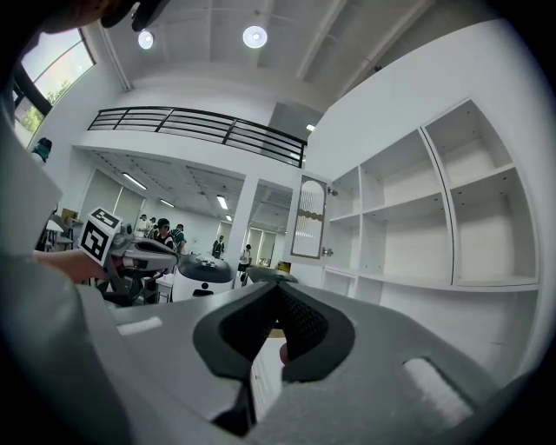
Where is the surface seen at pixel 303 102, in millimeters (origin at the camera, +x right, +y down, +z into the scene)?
(626, -2884, 2626)

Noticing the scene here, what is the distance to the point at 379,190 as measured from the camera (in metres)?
0.71

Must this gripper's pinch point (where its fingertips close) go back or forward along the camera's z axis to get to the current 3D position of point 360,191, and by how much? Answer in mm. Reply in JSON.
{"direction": "forward", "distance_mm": 542}

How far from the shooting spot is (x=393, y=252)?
58.6 cm

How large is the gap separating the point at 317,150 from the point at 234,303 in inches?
85.87

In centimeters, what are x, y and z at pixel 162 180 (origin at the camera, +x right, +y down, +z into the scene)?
(-324.4, -106.6, 288.0)

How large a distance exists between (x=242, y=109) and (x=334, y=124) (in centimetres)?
224.2

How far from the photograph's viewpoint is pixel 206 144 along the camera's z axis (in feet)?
5.83

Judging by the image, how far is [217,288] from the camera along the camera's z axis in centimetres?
93.8

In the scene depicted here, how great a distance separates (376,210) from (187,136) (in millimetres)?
2902

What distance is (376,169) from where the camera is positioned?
0.67m

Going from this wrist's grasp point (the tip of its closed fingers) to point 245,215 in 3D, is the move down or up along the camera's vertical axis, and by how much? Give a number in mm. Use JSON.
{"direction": "up", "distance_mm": 89}

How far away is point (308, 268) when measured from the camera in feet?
4.64

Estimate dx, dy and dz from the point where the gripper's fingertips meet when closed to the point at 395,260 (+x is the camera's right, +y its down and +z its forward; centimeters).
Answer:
(64.5, 17.4, 45.2)

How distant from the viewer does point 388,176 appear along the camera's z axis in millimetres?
689

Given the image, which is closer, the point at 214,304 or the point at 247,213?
the point at 214,304

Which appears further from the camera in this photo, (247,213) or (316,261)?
(247,213)

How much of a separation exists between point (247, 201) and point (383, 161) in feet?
5.29

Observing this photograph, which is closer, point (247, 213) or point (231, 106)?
point (247, 213)

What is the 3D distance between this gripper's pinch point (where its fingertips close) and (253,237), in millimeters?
4666

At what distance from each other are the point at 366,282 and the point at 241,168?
6.521ft

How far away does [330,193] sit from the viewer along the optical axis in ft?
3.02

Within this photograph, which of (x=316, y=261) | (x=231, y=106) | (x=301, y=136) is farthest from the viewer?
(x=301, y=136)

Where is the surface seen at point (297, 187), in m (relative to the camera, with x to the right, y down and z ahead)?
(0.127, -0.208, 0.855)

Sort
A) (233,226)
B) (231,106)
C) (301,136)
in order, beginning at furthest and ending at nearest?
(301,136) → (231,106) → (233,226)

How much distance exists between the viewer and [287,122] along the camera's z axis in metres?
3.14

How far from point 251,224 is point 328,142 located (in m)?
3.75
